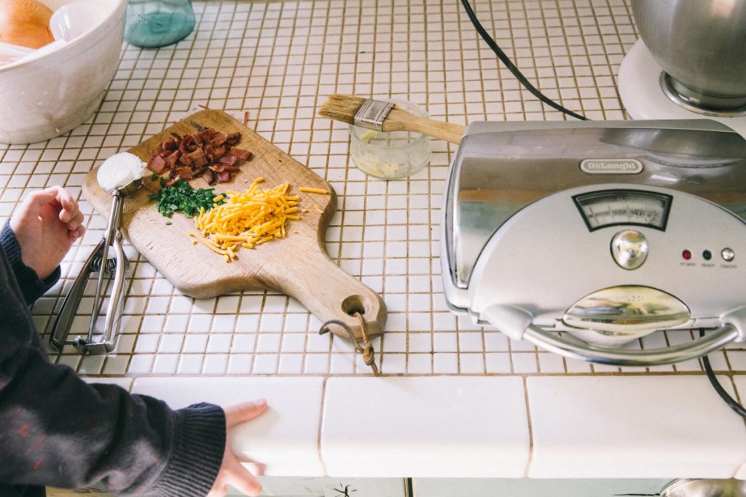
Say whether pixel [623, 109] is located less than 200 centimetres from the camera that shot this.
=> Yes
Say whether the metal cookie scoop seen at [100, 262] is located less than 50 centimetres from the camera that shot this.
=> No
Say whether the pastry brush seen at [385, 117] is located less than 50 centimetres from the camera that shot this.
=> No
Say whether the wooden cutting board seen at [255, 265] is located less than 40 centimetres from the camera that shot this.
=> No
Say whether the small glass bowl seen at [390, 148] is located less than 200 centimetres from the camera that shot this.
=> Yes
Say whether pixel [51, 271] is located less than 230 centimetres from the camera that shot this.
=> Yes
